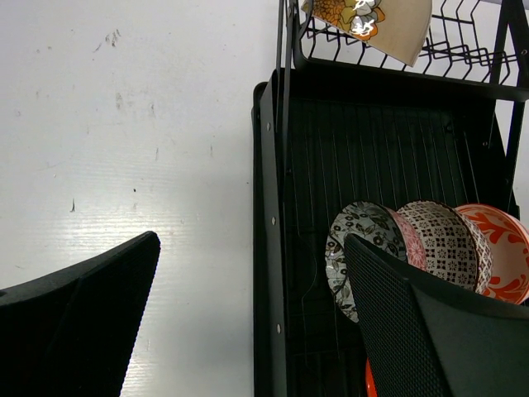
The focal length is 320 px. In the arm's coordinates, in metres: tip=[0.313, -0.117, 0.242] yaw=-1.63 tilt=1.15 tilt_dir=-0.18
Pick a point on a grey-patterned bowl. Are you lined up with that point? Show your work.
Grey-patterned bowl: at (366, 219)
Where the gripper would land if lowered straight down: (207, 265)
Offset right in the picture ≈ 0.155 m
Offset up in the picture ≈ 0.046 m
Picture right, in the arm's axes = (cos(yaw), sin(yaw)) = (cos(-1.63), sin(-1.63)) = (-0.059, -0.998)
Picture up, in the arm's axes = (-sin(yaw), cos(yaw)) = (0.998, -0.059)
Move = offset right × picture right + offset up × picture up = 0.155 × (-0.059, -0.998) + 0.046 × (0.998, -0.059) = (0.037, -0.157) m
Goal = tip + move = (0.313, -0.117) + (0.037, -0.157) = (0.350, -0.274) m
Distance to move = √(0.037² + (-0.157)²) = 0.161 m
Lined up (within 0.02 m)? 0.161 ≥ 0.02, so no
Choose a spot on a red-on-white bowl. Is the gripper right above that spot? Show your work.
Red-on-white bowl: at (506, 235)
Where the gripper would land if lowered straight down: (207, 265)
Offset right in the picture ≈ 0.308 m
Offset up in the picture ≈ 0.034 m
Picture right, in the arm's axes = (cos(yaw), sin(yaw)) = (cos(-1.63), sin(-1.63)) = (-0.059, -0.998)
Picture up, in the arm's axes = (-sin(yaw), cos(yaw)) = (0.998, -0.059)
Move = offset right × picture right + offset up × picture up = 0.308 × (-0.059, -0.998) + 0.034 × (0.998, -0.059) = (0.016, -0.309) m
Goal = tip + move = (0.313, -0.117) + (0.016, -0.309) = (0.329, -0.426) m
Distance to move = √(0.016² + (-0.309)²) = 0.309 m
Lined up (within 0.02 m)? 0.309 ≥ 0.02, so no
